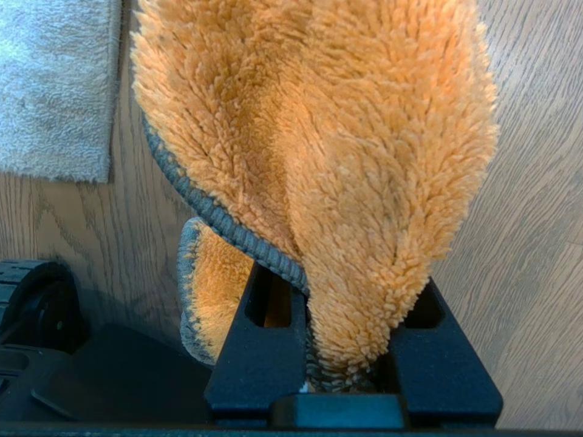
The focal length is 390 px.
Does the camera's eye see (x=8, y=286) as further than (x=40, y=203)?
No

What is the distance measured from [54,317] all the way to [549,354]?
26.13 inches

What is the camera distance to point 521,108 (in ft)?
1.32

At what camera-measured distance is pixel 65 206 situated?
0.47 m

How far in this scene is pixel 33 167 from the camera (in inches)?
16.13

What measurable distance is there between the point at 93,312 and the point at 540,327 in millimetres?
617

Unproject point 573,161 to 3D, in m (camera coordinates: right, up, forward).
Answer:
(0.316, 0.064, 0.427)

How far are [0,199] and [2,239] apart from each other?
57 millimetres

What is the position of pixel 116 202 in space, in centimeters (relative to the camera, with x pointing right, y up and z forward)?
(-21.0, 2.0, 46.8)

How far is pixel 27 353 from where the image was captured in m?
0.39

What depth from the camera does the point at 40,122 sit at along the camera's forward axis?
39.4cm

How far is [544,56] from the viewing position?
1.258 feet

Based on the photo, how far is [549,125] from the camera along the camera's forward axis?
1.351 feet

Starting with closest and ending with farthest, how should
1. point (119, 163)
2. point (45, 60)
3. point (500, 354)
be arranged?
point (45, 60)
point (119, 163)
point (500, 354)

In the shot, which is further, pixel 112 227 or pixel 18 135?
pixel 112 227

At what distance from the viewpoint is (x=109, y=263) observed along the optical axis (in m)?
0.51

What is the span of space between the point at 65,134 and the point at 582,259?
0.62m
